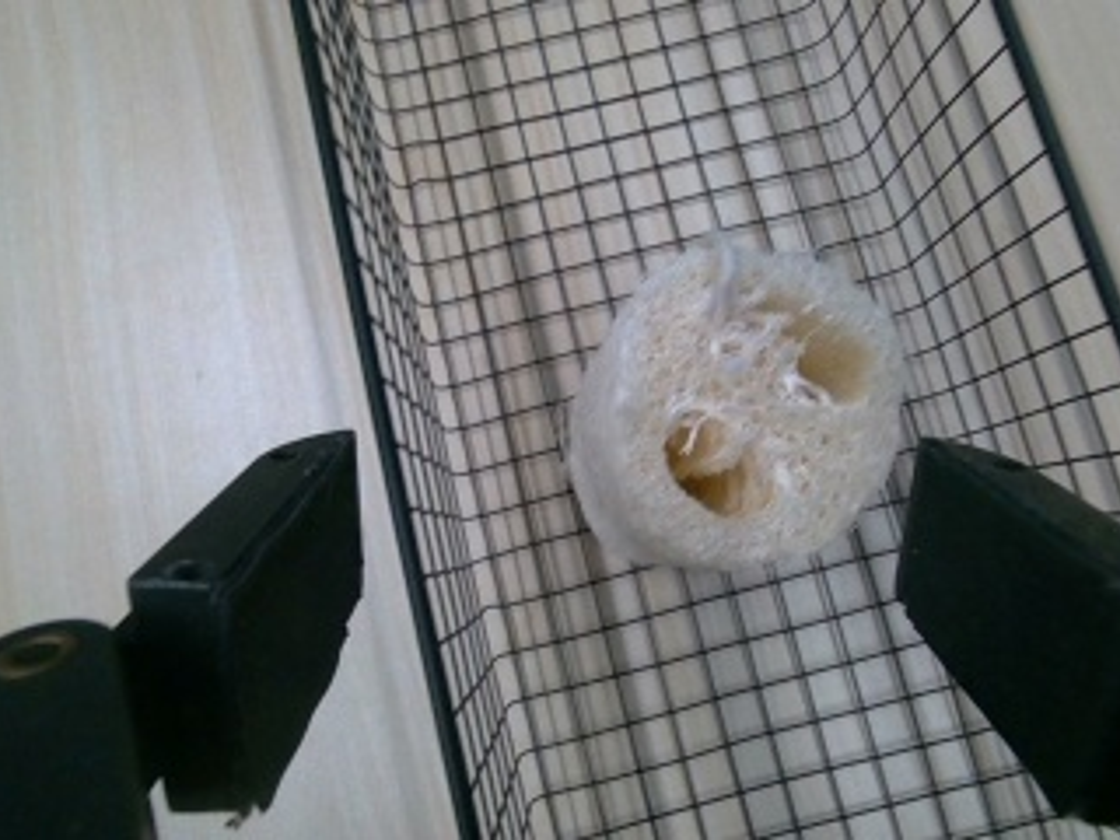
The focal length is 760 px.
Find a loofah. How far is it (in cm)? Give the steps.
Location: (733, 400)
Opposite edges: (726, 567), (749, 249)
Size in pixels = √((749 - 726)² + (567 - 249)²) = 319 px
True size ≈ 5.9 cm
Depth = focal length · true size / size in pixels = 760 · 5.9 / 319 = 14.1 cm
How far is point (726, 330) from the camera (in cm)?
14.1
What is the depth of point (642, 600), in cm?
21.7
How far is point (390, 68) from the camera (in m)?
0.246
